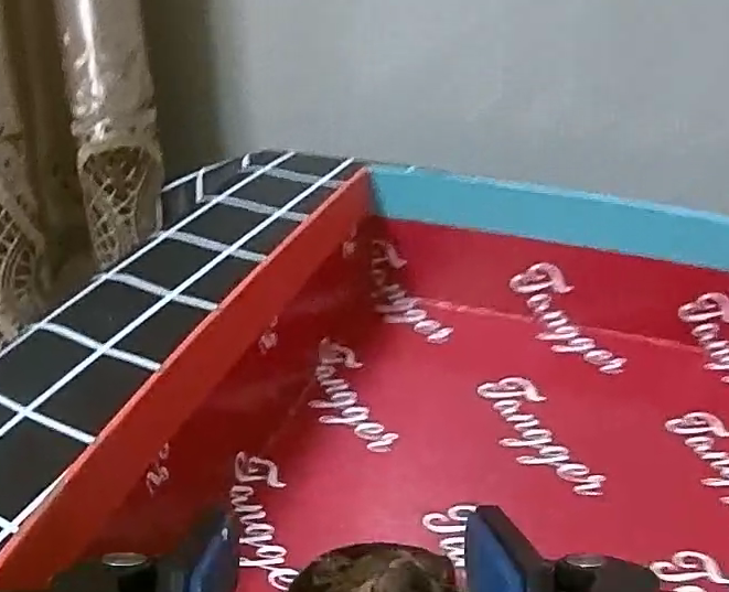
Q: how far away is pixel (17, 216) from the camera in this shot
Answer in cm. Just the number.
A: 51.3
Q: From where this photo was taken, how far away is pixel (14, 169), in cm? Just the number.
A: 50.4
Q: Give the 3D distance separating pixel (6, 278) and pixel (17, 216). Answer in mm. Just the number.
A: 43
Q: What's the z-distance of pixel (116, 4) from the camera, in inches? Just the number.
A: 19.4
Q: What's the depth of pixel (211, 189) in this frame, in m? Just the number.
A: 0.537
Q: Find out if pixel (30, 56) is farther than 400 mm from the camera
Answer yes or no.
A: Yes
